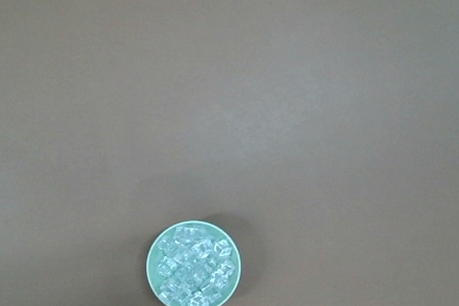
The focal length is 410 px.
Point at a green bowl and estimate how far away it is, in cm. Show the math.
Pixel: (155, 279)
Edge pixels: (146, 267), (240, 267)
Size in pixels = 240 - 146 = 94 px
True size ≈ 13.4 cm
Depth = focal length · true size / size in pixels = 410 · 13.4 / 94 = 58.4 cm
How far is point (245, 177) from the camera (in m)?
0.633
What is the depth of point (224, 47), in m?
0.625
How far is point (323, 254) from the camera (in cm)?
63.9
